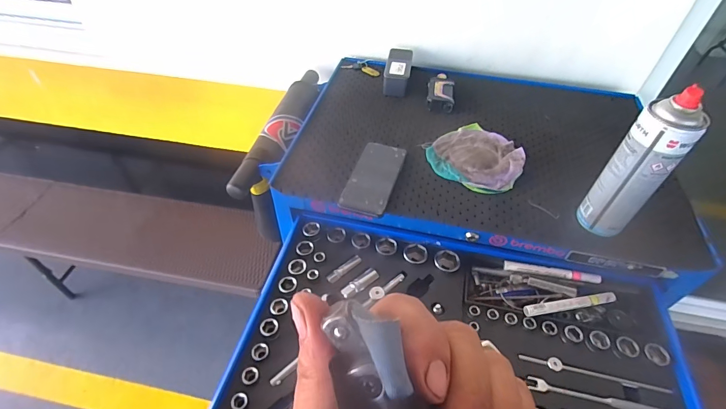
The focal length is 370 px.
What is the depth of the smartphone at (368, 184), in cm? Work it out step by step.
Opposite edges: (385, 144), (358, 213)
True size parallel to the image plane: about 12.4 cm
Size in pixels = sqrt((385 - 358)^2 + (213 - 144)^2) = 74 px
Depth = focal length * true size / size in pixels = 370 * 12.4 / 74 = 62.0 cm
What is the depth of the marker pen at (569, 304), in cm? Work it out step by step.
Opposite edges: (523, 312), (616, 296)
True size parallel to the image plane: about 14.2 cm
Size in pixels = sqrt((616 - 523)^2 + (312 - 296)^2) = 94 px
Depth = focal length * true size / size in pixels = 370 * 14.2 / 94 = 55.9 cm
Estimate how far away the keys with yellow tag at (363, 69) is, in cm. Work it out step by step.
Opposite edges: (341, 65), (379, 76)
True size parallel to the image plane: about 9.5 cm
Size in pixels = sqrt((379 - 341)^2 + (76 - 65)^2) = 40 px
Depth = focal length * true size / size in pixels = 370 * 9.5 / 40 = 87.9 cm
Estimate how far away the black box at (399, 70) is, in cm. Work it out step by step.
Opposite edges: (400, 48), (393, 97)
True size parallel to the image plane: about 10.9 cm
Size in pixels = sqrt((400 - 393)^2 + (97 - 48)^2) = 49 px
Depth = focal length * true size / size in pixels = 370 * 10.9 / 49 = 82.3 cm
